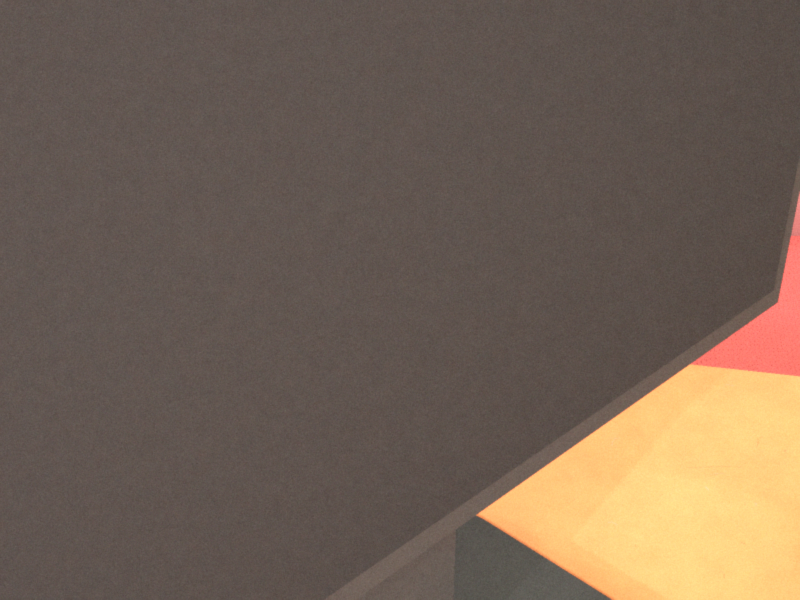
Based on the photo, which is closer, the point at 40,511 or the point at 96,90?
the point at 96,90

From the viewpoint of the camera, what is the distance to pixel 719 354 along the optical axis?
7.590 feet

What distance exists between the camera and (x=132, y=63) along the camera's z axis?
0.824 ft

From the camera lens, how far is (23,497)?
27.3 cm

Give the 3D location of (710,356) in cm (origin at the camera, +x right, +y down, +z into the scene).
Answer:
(64.3, 11.7, 230.7)

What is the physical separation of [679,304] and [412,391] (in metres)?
0.174

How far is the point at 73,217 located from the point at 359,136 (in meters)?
0.090

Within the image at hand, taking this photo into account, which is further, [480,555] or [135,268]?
[480,555]

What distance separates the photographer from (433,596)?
1.484ft

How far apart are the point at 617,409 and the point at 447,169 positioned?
0.188 metres

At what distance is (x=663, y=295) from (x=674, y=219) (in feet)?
0.119

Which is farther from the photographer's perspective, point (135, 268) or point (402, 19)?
point (402, 19)

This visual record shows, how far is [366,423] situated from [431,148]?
0.092 meters

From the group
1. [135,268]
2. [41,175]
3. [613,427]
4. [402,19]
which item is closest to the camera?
[41,175]

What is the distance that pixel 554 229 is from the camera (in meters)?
0.401

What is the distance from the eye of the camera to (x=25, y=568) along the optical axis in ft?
0.922

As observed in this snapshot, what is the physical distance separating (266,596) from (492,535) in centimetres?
21.8

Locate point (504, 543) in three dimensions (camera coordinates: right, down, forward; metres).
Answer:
(0.052, 0.120, 0.550)

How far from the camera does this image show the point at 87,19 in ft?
0.785

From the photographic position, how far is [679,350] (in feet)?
1.684

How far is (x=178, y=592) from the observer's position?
326 millimetres

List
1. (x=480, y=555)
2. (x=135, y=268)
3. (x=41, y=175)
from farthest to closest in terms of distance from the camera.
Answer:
(x=480, y=555), (x=135, y=268), (x=41, y=175)

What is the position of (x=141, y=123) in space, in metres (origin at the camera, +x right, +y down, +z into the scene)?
(-0.060, -0.041, 0.259)
